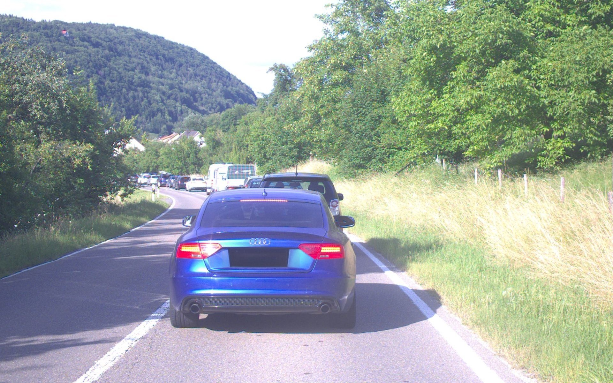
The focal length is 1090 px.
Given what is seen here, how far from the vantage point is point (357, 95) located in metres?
62.0

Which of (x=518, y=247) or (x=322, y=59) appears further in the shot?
(x=322, y=59)

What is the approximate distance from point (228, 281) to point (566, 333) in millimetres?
3074

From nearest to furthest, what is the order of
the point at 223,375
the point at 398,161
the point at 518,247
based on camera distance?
1. the point at 223,375
2. the point at 518,247
3. the point at 398,161

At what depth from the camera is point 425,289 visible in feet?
49.5

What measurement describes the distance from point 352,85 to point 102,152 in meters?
35.1

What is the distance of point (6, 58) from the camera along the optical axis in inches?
1392

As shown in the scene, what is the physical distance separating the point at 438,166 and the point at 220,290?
36599mm

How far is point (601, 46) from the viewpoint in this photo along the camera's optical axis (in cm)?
3264

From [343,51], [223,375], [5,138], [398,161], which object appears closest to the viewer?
[223,375]

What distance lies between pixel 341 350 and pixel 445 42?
1015 inches

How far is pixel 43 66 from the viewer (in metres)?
35.3

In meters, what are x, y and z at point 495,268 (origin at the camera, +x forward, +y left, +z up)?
(16.40, -2.87, -1.21)

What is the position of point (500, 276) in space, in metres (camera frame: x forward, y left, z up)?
(15.28, -2.74, -1.23)

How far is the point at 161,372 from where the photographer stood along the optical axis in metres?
8.38

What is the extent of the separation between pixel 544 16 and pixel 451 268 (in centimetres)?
1992

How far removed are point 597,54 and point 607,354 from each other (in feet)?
83.0

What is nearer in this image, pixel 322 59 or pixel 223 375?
pixel 223 375

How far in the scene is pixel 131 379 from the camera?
809 cm

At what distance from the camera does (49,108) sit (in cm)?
3354

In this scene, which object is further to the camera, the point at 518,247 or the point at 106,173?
the point at 106,173

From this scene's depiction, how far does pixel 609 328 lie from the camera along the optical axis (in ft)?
31.3

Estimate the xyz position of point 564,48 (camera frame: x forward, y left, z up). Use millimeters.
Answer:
(34038, -8093, 4316)
